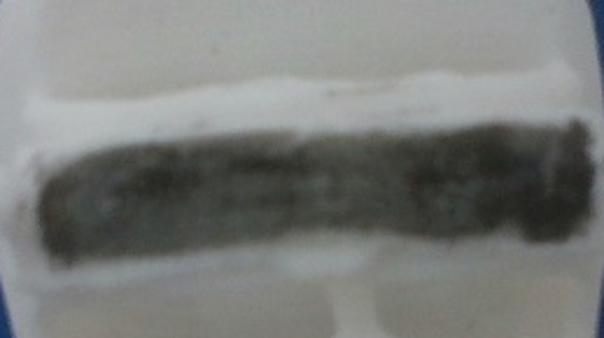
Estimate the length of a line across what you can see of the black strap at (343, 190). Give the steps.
True size ≈ 4.4 cm
Endpoints: (35, 206), (596, 177)
Apparent size = √((596 - 35)² + (206 - 177)²) = 562 px
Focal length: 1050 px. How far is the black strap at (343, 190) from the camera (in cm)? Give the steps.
Depth = focal length · true size / apparent size = 1050 · 4.4 / 562 = 8.2 cm
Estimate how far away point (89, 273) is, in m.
0.08
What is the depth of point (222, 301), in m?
0.09
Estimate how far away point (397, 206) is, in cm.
8.2
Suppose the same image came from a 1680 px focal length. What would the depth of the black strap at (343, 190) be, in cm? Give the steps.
Depth = focal length · true size / apparent size = 1680 · 4.4 / 562 = 13.2 cm
